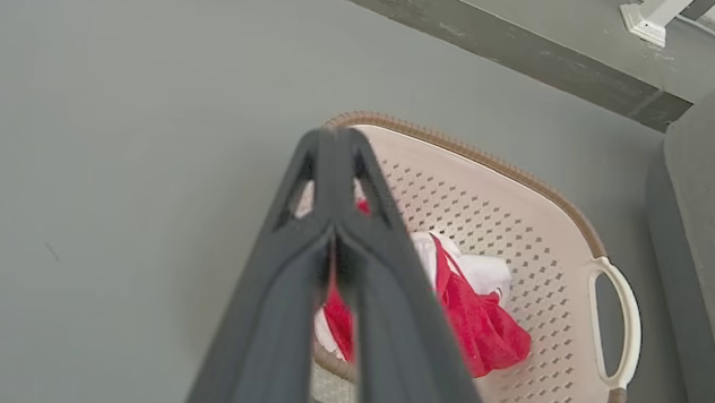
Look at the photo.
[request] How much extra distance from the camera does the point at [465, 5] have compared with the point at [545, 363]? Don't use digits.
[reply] Twenty-five centimetres.
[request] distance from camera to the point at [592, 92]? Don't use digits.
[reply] Eighty-seven centimetres.
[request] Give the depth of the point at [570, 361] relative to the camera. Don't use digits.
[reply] Forty-nine centimetres.
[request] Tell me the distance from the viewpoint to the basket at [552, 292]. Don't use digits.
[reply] Fifty-five centimetres.
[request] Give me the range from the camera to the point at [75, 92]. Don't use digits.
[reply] Fifty-three centimetres.
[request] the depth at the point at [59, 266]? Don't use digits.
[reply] Forty-five centimetres.
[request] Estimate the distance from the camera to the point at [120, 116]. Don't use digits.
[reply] Fifty-four centimetres.
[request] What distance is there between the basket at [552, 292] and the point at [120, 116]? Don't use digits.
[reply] Forty-five centimetres.
